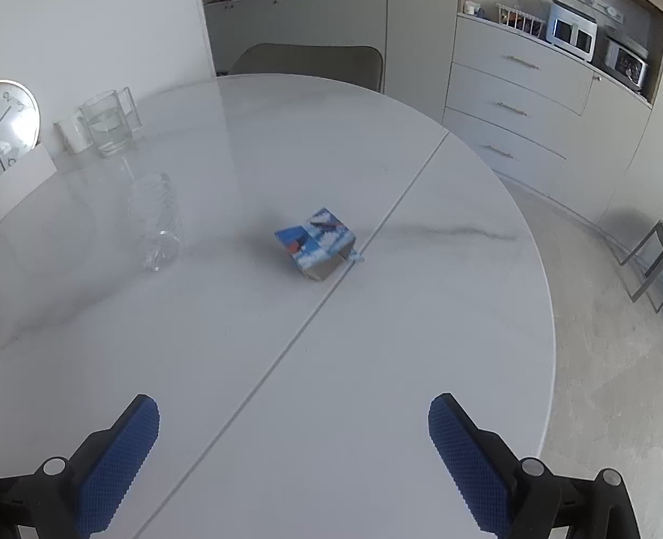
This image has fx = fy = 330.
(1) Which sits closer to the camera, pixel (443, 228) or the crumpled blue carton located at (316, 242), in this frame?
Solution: The crumpled blue carton located at (316, 242)
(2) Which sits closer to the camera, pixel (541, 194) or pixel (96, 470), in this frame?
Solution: Pixel (96, 470)
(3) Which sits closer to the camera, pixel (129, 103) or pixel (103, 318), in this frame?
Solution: Pixel (103, 318)
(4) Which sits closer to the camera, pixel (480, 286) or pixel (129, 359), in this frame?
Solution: Pixel (129, 359)
